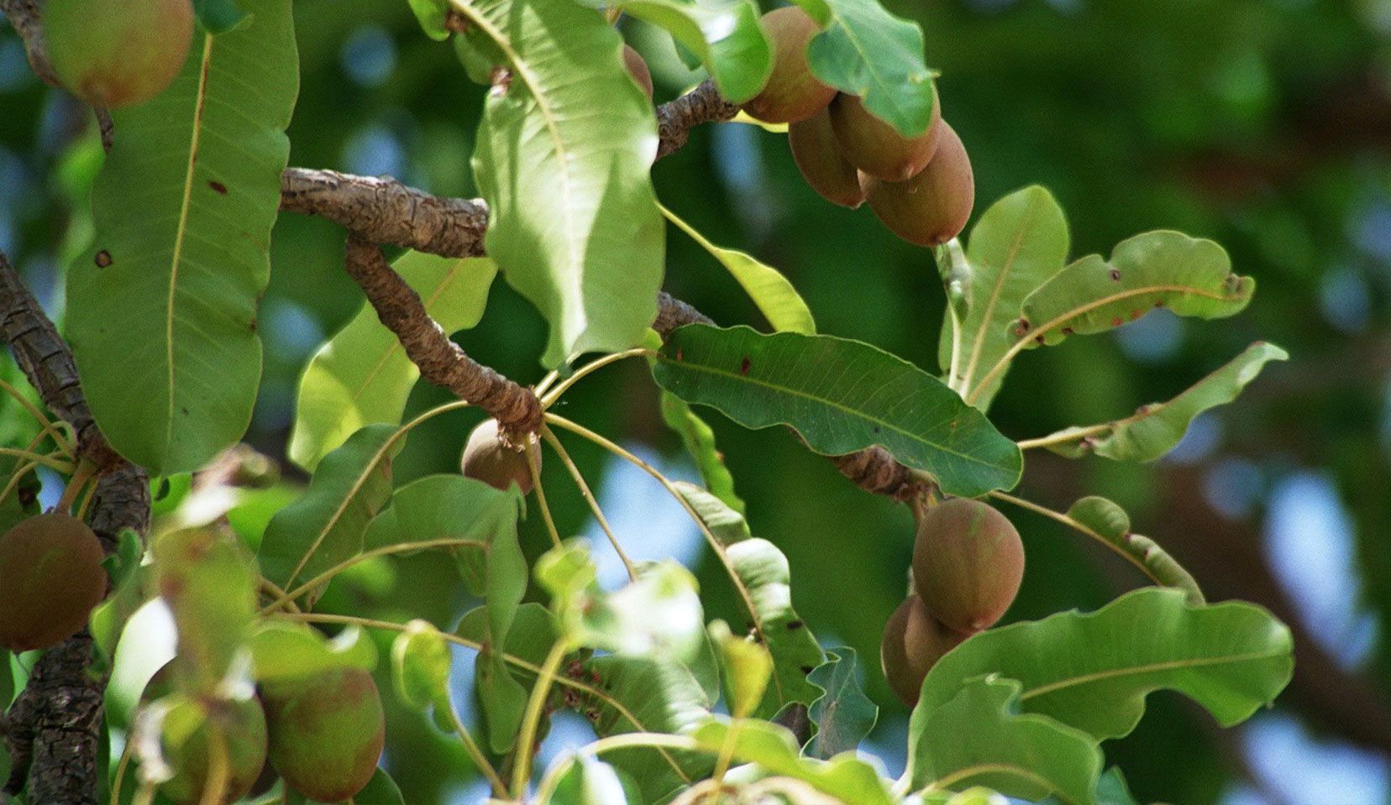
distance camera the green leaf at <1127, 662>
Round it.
From the viewpoint of this photo, the green leaf at <1127, 662> is 76 cm away.
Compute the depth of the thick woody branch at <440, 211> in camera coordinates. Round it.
Along the camera's viewing axis, the thick woody branch at <440, 211> is 81 cm out.
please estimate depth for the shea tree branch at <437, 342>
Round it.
The z-distance from the camera to the shea tree branch at <437, 342> is 82 cm.
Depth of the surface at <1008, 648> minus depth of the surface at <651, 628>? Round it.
With the surface at <651, 628> set to zero depth, the surface at <1008, 648> sits at 13 cm.
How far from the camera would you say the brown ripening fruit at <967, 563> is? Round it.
Relative to the camera, the brown ripening fruit at <967, 563> sits at a depth of 85 cm.
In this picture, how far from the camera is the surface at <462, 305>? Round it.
The estimated depth of the surface at <462, 305> from the camera is 95 cm.
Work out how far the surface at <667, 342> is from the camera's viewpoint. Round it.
In camera coordinates, the surface at <667, 342> has a depth of 87 cm.
